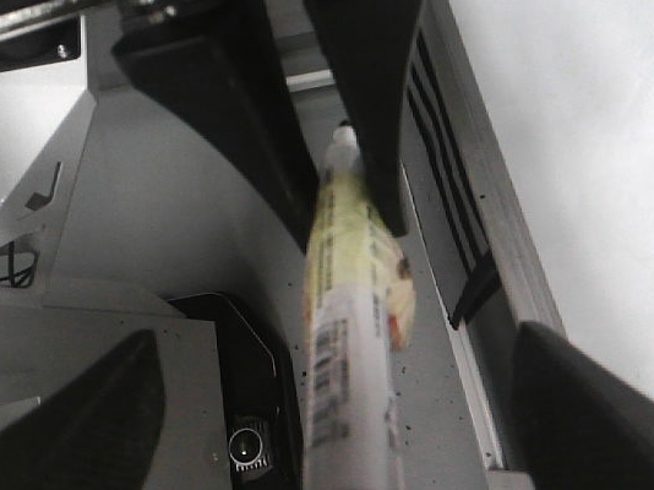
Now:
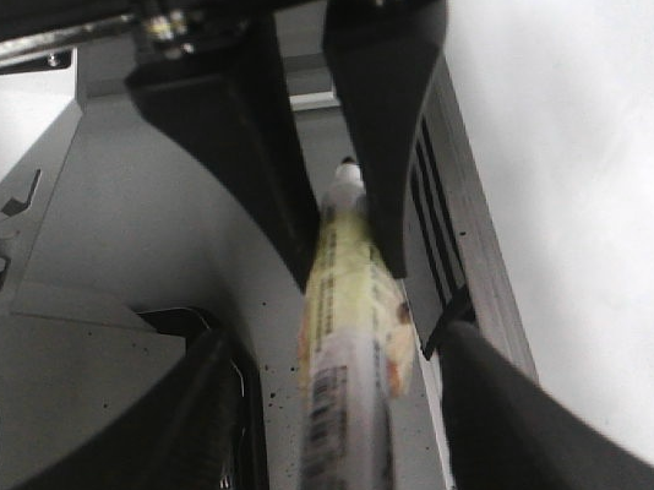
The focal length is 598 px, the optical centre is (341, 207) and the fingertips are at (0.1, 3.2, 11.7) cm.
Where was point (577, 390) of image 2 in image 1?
[607, 344]
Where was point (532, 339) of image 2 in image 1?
[558, 297]
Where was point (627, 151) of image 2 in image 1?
[646, 99]
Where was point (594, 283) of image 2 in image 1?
[618, 237]
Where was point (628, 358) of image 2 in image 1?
out of view
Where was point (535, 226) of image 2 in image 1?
[556, 184]
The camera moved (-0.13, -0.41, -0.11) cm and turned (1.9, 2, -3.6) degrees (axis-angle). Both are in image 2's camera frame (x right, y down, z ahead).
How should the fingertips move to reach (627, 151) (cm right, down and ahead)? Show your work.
Same point in image 1: (646, 99)
Lens distortion: small, but the parallax is too slight for a reliable depth
Depth by eye ≈ 24.0 cm
Right of the camera = (x - centre x) · depth / focal length = (627 - 341) · 24.0 / 598 = 11.5 cm
Down from the camera = (y - centre y) · depth / focal length = (151 - 207) · 24.0 / 598 = -2.2 cm
From the fingertips = (right, down, depth) - fingertips = (11.5, -2.2, 24.0) - (0.1, 3.2, 11.7) = (11.4, -5.4, 12.3) cm
Between the fingers? no
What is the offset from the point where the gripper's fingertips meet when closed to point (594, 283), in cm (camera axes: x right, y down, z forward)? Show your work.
Same point in image 1: (618, 237)
Lens distortion: small
With the camera's turn undone = (618, 237) rotated by (-1.9, -2, 3.6) degrees = (591, 273)
Shift in y = 273 - 283 = -10 px
Pixels from centre = 273 - 207 = 66 px
Depth = (focal length · move down - pixels from centre · move ahead) / shift = (598 · (-0.41) - 66 · (-0.11)) / (-10) = (-245.18 - (-7.26)) / (-10) = -237.92 / (-10) = 23.8 cm
Right of the camera = (x - centre x) · depth / focal length = (594 - 341) · 23.8 / 598 = 10.1 cm
Down from the camera = (y - centre y) · depth / focal length = (283 - 207) · 23.8 / 598 = 3.0 cm
From the fingertips = (right, down, depth) - fingertips = (10.1, 3.0, 23.8) - (0.1, 3.2, 11.7) = (10.0, -0.2, 12.1) cm
Between the fingers? no
